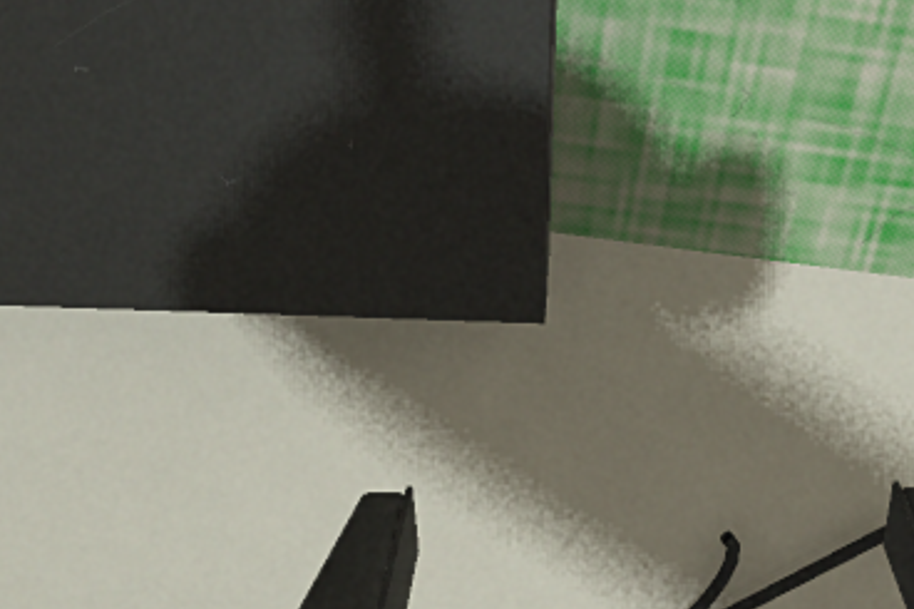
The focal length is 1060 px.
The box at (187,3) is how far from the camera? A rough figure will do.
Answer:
191 mm
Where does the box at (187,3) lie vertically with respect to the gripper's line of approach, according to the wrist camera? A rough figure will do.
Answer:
up: 65 mm
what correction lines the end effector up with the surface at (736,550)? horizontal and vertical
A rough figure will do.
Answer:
right: 31 mm / down: 96 mm
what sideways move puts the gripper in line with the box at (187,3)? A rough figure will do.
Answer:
left: 82 mm
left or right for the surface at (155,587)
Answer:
left
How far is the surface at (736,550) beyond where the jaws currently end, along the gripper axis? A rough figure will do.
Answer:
101 mm
